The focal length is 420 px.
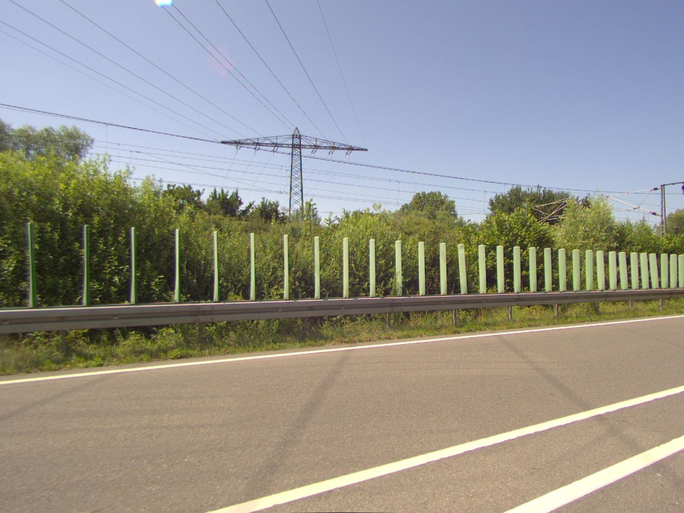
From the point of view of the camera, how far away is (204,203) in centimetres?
3934

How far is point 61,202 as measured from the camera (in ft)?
27.6

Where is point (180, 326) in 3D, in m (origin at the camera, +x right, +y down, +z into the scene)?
(-2.79, 1.17, 7.28)

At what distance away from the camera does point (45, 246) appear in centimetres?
850

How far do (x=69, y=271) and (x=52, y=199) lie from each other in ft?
4.58

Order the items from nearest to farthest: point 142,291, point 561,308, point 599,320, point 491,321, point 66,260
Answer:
point 66,260
point 142,291
point 491,321
point 599,320
point 561,308

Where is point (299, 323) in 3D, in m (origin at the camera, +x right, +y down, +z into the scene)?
(-0.84, 1.27, 8.31)

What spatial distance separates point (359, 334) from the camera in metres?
8.21

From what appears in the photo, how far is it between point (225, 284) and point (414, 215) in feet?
152

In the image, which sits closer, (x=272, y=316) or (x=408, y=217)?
(x=272, y=316)

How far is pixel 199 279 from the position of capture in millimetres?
9602

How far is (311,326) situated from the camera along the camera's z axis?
8508mm

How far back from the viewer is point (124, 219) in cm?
947

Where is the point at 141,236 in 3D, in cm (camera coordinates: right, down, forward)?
(-436, -41, 920)

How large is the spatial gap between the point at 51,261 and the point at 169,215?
270 cm

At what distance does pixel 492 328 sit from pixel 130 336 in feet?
25.0

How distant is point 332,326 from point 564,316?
6.83 meters

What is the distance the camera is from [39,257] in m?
8.27

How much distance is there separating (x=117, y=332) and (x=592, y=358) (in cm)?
863

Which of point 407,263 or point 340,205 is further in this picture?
point 407,263

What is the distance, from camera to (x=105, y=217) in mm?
9896

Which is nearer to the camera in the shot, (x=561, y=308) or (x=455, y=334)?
(x=455, y=334)

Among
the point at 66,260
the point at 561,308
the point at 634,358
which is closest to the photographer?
the point at 634,358
